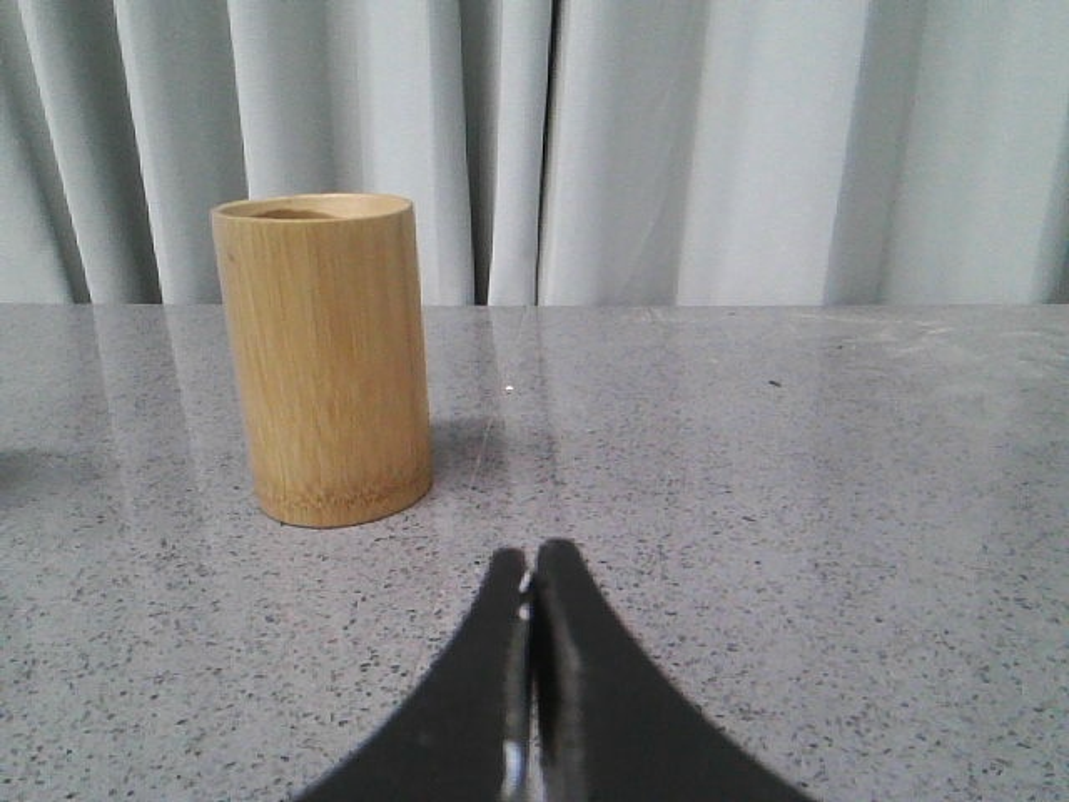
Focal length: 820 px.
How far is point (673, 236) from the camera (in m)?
0.703
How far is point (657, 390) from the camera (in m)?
0.497
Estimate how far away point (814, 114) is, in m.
0.633
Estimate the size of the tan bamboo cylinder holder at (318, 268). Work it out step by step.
Actual span ≈ 14.7 cm
Opposite edges: (310, 196), (339, 526)
Apparent span = √((339 - 310)² + (526 - 196)²) = 331 px
